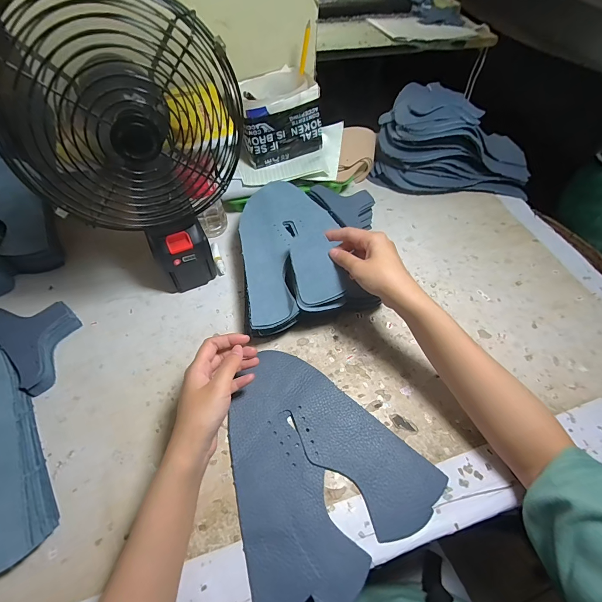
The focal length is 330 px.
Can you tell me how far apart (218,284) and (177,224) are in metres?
0.11

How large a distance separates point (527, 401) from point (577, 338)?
0.22m

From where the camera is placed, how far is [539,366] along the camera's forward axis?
1.448ft

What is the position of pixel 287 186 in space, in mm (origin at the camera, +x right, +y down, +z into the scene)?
(-23, -189, 544)

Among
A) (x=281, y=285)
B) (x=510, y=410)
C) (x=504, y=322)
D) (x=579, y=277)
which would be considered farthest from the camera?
(x=579, y=277)

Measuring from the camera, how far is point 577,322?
477 mm

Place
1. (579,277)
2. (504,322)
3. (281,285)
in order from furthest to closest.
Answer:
(579,277) → (504,322) → (281,285)

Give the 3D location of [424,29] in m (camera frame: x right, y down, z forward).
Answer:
(0.303, -0.666, 0.822)

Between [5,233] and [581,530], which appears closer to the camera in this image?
[581,530]

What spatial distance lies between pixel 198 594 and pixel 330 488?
6.15 inches

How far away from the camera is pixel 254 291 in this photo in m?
0.43

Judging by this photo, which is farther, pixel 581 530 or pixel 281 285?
pixel 281 285

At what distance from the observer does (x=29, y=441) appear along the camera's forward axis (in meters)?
0.36

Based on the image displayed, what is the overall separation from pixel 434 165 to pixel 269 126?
0.30 meters

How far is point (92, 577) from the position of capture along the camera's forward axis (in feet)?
0.99

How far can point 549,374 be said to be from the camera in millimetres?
436

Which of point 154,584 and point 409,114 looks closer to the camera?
point 154,584

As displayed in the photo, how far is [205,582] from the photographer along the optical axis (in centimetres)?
30.3

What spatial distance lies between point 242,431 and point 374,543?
7.06 inches

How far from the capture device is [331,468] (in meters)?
0.36

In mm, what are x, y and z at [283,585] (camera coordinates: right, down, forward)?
(-17, 273, 304)

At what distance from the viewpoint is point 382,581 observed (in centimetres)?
41.7

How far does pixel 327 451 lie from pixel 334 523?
70 mm
